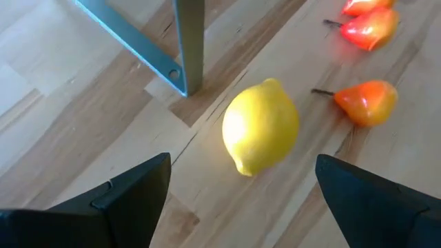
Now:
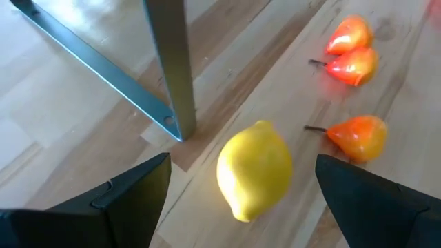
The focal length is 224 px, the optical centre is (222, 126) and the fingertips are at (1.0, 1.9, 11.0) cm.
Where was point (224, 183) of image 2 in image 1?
[228, 140]
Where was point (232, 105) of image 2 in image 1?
[240, 62]
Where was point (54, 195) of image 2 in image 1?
[57, 142]
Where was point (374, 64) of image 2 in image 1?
[393, 27]
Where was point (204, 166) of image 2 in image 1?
[210, 121]
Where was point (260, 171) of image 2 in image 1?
[266, 130]
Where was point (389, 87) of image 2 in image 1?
[404, 53]
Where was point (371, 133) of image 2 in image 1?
[381, 99]
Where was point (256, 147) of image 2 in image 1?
[264, 105]
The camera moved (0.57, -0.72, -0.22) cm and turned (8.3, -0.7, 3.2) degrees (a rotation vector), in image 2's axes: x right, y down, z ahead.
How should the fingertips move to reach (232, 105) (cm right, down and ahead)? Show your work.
Match in image 1: (240, 62)
Lens distortion: small
Corrected for the turn = (240, 62) rotated by (-8.3, 0.7, -3.2) degrees = (240, 95)
Parallax in y = 95 - 105 = -10 px
Pixels from centre = 95 - 126 = -31 px
Depth = (focal length × move down - pixels from centre × move ahead) / parallax = (224 × (-0.72) - (-31) × (-0.22)) / (-10) = (-161.28 - 6.82) / (-10) = -168.1 / (-10) = 16.8 cm
Right of the camera = (x - centre x) × depth / focal length = (232 - 222) × 16.8 / 224 = 0.8 cm
Down from the camera = (y - centre y) × depth / focal length = (105 - 126) × 16.8 / 224 = -1.6 cm
From the fingertips = (right, down, depth) - fingertips = (0.8, -1.6, 16.8) - (1.0, 1.9, 11.0) = (-0.2, -3.5, 5.8) cm
Between the fingers? no
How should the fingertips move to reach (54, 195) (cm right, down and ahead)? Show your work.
Match in image 1: (57, 142)
Lens distortion: small
Corrected for the turn = (57, 142) rotated by (-8.3, 0.7, -3.2) degrees = (59, 184)
Parallax in y = 184 - 195 = -11 px
Pixels from centre = 184 - 126 = 58 px
Depth = (focal length × move down - pixels from centre × move ahead) / parallax = (224 × (-0.72) - 58 × (-0.22)) / (-11) = (-161.28 - (-12.76)) / (-11) = -148.52 / (-11) = 13.5 cm
Right of the camera = (x - centre x) × depth / focal length = (54 - 222) × 13.5 / 224 = -10.1 cm
Down from the camera = (y - centre y) × depth / focal length = (195 - 126) × 13.5 / 224 = 4.2 cm
From the fingertips = (right, down, depth) - fingertips = (-10.1, 4.2, 13.5) - (1.0, 1.9, 11.0) = (-11.1, 2.3, 2.5) cm
Between the fingers? no
